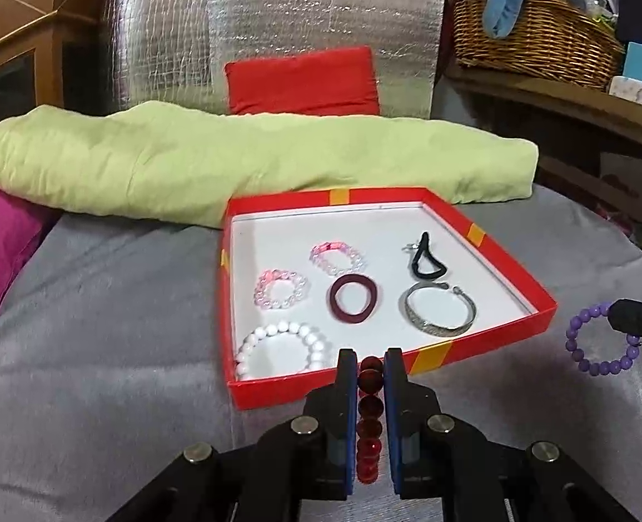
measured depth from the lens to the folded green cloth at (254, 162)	0.394 meters
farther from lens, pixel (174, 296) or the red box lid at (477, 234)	the red box lid at (477, 234)
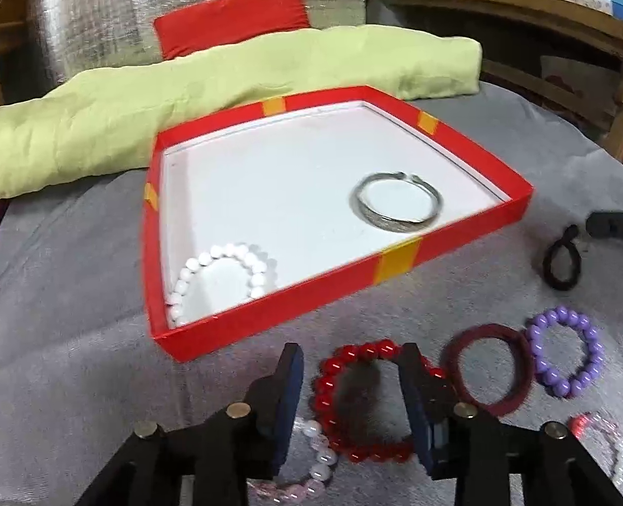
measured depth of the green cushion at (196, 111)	0.306 meters
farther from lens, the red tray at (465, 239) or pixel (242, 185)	pixel (242, 185)
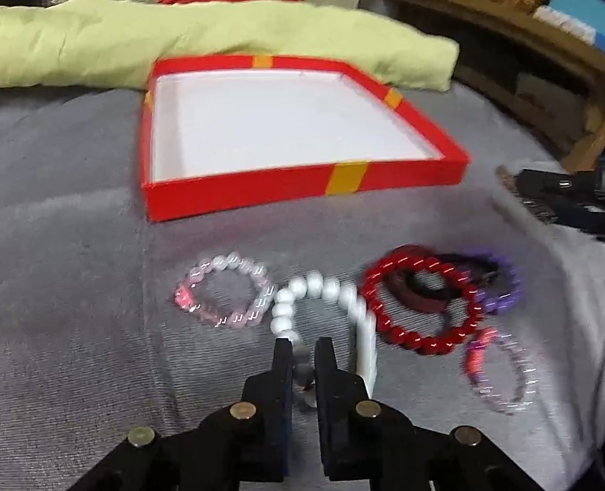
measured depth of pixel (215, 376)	0.138 meters
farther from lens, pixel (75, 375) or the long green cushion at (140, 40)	the long green cushion at (140, 40)
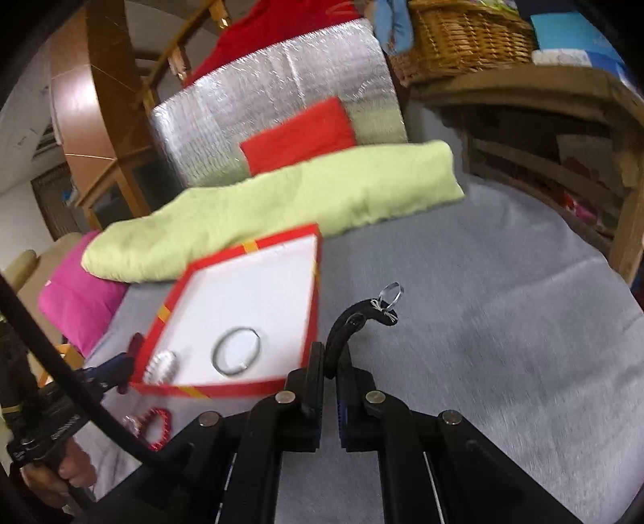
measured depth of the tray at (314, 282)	0.273 meters
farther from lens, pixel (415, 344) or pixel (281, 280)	pixel (281, 280)
